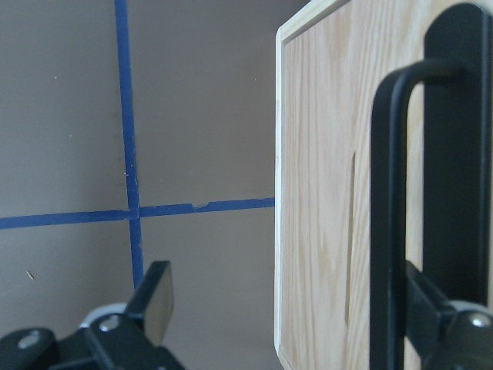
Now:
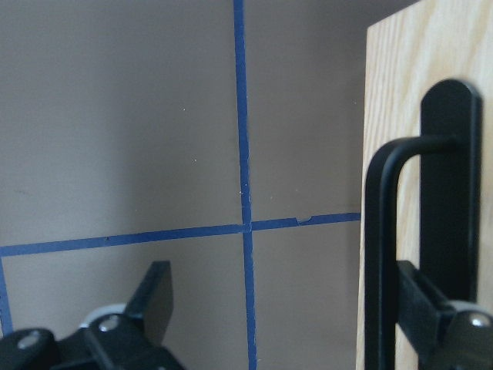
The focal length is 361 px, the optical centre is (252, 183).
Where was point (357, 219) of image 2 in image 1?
[262, 206]
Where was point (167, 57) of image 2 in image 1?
[34, 17]
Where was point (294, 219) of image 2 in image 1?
[189, 205]
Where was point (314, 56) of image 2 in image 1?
[208, 26]
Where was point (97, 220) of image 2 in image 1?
out of view
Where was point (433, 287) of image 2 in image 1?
on the gripper
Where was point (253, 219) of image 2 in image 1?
[140, 204]
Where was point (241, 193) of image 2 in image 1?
[126, 174]
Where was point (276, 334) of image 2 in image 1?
[171, 333]
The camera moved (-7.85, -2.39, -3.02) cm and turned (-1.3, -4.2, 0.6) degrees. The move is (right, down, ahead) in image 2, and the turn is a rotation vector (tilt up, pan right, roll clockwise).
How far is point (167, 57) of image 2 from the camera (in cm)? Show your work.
In image 1: (34, 17)
Lens distortion: small
Without the rotation = (34, 17) rotated by (1.3, 4.2, -0.6) degrees = (65, 16)
Disparity in x = 65 - 167 = -102 px
Pixels from centre = 65 - 252 = -187 px
Depth = (focal length × move right - pixels from centre × move ahead) / disparity = (361 × (-7.85) - (-187) × (-3.02)) / (-102) = (-2833.85 - 564.74) / (-102) = -3398.59 / (-102) = 33.3 cm
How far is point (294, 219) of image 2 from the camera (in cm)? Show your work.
In image 1: (189, 205)
Lens distortion: small
Without the rotation = (189, 205) rotated by (1.3, 4.2, -0.6) degrees = (216, 197)
Disparity in x = 216 - 294 = -78 px
Pixels from centre = 216 - 252 = -36 px
Depth = (focal length × move right - pixels from centre × move ahead) / disparity = (361 × (-7.85) - (-36) × (-3.02)) / (-78) = (-2833.85 - 108.72) / (-78) = -2942.57 / (-78) = 37.7 cm
